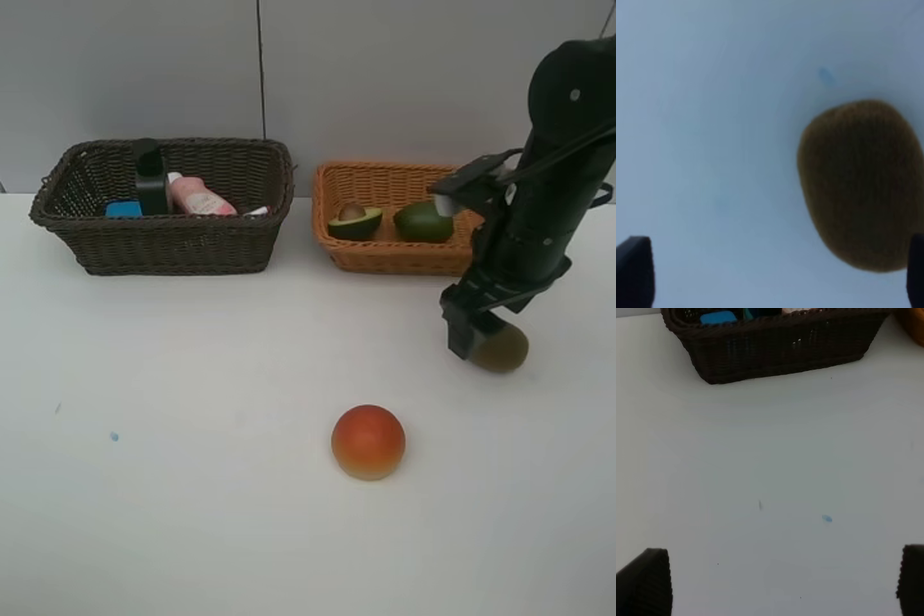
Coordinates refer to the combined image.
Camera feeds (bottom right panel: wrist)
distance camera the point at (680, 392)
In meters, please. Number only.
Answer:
0.533
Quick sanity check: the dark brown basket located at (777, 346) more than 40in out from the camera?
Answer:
Nope
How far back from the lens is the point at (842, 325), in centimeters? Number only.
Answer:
49.9
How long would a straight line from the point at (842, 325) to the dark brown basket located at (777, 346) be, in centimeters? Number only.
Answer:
8.7
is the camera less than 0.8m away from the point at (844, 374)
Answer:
Yep
